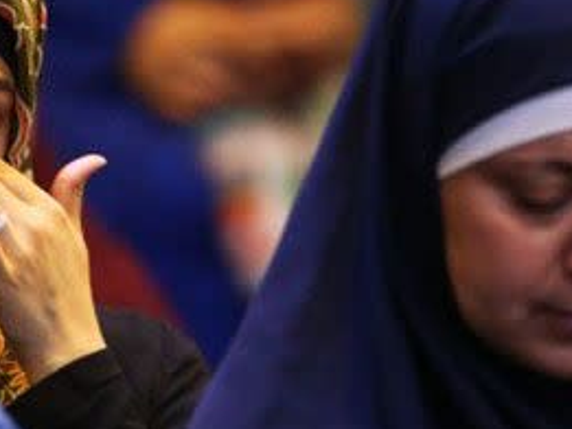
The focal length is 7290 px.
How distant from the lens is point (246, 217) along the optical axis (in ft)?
45.8

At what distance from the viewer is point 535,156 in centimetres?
750

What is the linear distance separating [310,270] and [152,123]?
6.31 metres

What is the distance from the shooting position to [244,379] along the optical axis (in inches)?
299

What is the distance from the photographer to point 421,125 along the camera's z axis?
762 cm

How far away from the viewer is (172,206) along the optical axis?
13.9m

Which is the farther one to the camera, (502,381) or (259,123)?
(259,123)

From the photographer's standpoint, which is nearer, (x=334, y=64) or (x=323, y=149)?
(x=323, y=149)

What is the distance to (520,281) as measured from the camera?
750cm

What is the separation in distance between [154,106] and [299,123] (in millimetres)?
364

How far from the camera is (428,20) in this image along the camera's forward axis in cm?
767

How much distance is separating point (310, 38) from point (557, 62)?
21.6ft

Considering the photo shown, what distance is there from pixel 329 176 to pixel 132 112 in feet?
20.5

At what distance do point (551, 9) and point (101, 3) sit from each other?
6.37 meters

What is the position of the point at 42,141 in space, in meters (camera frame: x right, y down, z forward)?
(-0.46, -0.14, 13.87)

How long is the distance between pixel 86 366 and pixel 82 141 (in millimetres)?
5362

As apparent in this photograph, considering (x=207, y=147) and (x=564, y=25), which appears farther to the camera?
(x=207, y=147)

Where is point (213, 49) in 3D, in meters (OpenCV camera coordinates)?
(-0.14, -0.32, 13.89)

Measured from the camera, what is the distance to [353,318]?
303 inches

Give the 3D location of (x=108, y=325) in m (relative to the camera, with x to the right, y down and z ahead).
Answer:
(-0.22, 0.14, 9.14)

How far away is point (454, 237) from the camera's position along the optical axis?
7.60 meters
